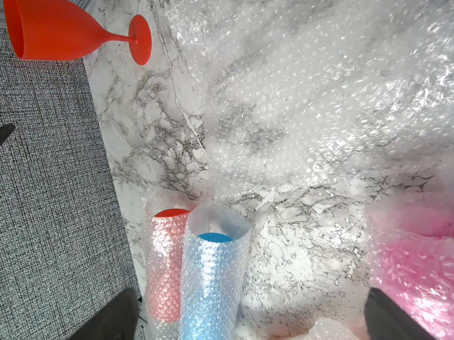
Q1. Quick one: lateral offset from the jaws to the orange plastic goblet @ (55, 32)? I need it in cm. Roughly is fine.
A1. left by 26

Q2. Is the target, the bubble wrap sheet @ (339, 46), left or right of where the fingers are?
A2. right

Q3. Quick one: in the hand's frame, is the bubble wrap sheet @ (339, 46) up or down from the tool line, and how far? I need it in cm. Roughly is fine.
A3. up by 8

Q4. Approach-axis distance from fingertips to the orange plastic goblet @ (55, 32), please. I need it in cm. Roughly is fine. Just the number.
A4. 29

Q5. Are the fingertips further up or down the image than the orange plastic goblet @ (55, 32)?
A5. down

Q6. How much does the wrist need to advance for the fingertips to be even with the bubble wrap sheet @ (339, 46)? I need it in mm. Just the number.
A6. 194

